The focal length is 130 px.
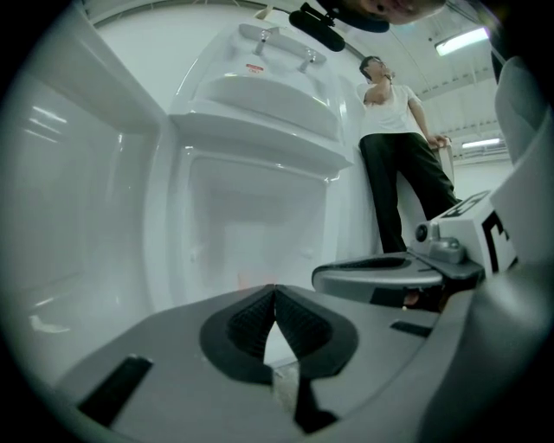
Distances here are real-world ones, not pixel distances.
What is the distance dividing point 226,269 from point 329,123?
1.240 feet

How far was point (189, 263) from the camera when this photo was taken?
15.3 cm

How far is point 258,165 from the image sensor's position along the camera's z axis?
0.184 m

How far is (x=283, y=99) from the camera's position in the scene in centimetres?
12.3

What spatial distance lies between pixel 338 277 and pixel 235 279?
301 millimetres

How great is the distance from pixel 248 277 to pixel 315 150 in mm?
339

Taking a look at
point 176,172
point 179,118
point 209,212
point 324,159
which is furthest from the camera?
point 209,212

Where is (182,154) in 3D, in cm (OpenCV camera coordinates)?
(-12.2, -8.7, 13.7)

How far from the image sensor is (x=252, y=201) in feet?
1.106

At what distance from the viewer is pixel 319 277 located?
0.120 meters

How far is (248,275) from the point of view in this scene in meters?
0.343

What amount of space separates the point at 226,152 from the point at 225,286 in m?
0.321

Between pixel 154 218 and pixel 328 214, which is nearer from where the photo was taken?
pixel 154 218

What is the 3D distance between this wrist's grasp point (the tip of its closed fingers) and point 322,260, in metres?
0.149

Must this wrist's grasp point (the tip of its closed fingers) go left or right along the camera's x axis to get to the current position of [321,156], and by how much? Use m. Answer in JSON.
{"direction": "right", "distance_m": 0.066}

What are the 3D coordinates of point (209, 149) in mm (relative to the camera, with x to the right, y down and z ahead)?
(-89, -97, 152)

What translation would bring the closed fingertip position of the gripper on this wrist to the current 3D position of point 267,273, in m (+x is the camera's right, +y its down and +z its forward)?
(-0.035, 0.099, 0.252)

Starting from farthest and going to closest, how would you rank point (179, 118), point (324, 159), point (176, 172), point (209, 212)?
point (209, 212), point (324, 159), point (176, 172), point (179, 118)

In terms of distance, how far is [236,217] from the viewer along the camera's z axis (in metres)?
0.326

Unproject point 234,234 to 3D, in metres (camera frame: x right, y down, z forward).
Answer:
(-0.108, 0.035, 0.326)

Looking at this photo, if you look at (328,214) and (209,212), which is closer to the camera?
(328,214)

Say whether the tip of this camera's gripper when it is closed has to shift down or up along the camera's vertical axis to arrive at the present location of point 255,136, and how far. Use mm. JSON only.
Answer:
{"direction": "up", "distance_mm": 166}

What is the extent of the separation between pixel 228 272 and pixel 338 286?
29.4cm

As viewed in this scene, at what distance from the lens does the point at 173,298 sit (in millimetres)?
131

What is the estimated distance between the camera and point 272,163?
188 millimetres

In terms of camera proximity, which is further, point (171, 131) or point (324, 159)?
point (324, 159)

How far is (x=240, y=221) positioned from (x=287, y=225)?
5.25 inches
